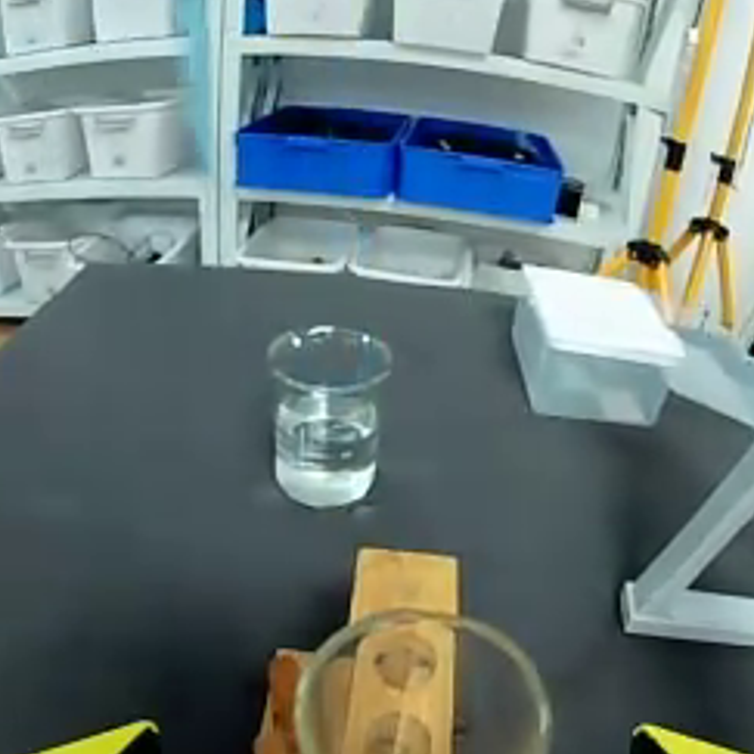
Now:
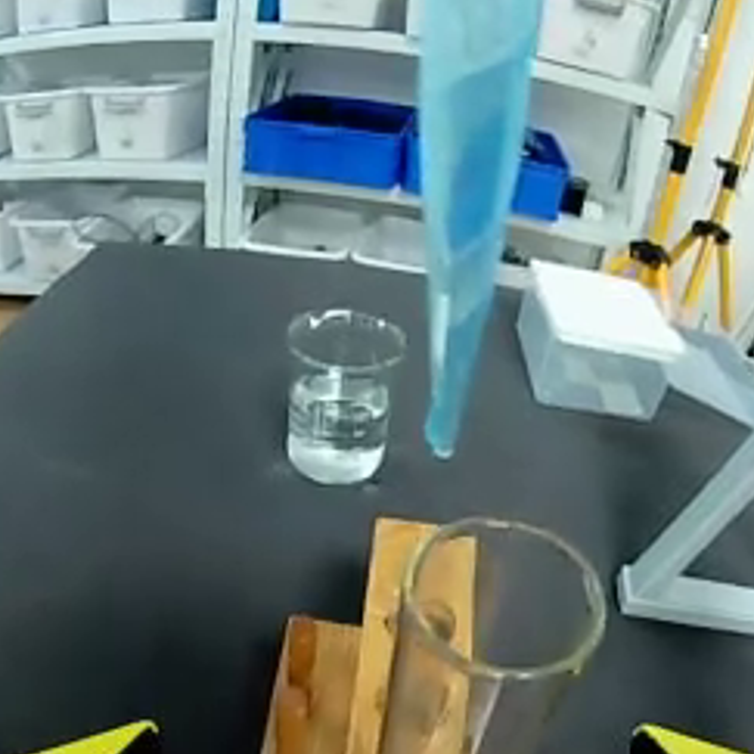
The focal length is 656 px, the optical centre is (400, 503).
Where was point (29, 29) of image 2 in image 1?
[17, 50]
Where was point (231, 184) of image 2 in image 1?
[224, 199]
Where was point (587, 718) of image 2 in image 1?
[586, 731]
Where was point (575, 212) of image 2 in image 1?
[571, 214]
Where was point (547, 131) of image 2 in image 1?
[540, 134]
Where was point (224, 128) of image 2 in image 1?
[216, 143]
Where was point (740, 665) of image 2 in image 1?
[746, 672]
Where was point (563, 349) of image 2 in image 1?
[559, 356]
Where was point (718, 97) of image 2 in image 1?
[710, 92]
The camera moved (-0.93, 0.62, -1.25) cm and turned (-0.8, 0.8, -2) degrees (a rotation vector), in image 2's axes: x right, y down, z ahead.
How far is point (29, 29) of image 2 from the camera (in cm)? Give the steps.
Same point in image 1: (17, 50)
Lens distortion: too large to triangulate
Estimated depth ≈ 132.4 cm
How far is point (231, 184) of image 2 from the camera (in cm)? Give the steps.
Same point in image 1: (224, 199)
Lens distortion: too large to triangulate
Estimated depth ≈ 161.4 cm
